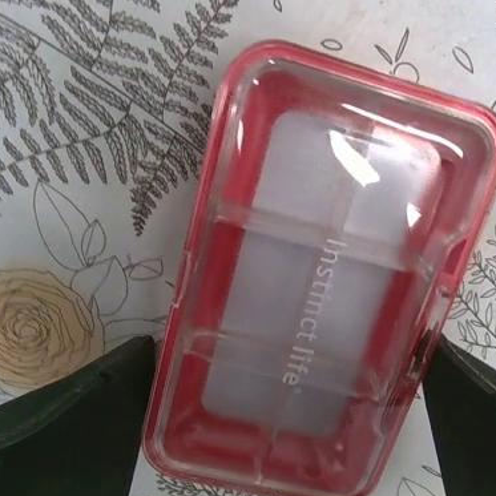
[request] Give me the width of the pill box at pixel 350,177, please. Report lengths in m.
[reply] Around 0.070 metres, I'd say.
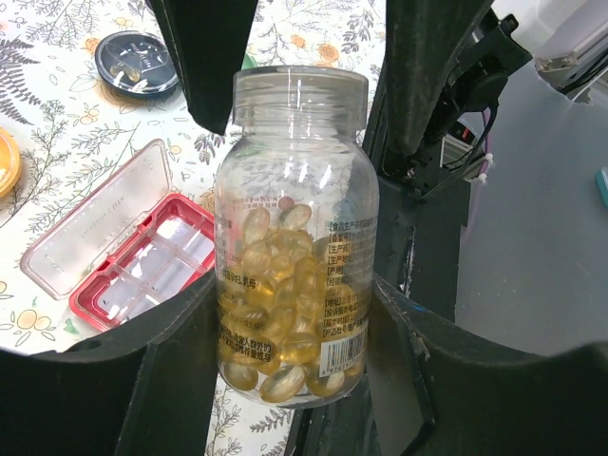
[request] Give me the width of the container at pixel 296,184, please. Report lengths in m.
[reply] Around 0.046 metres, I'd say.
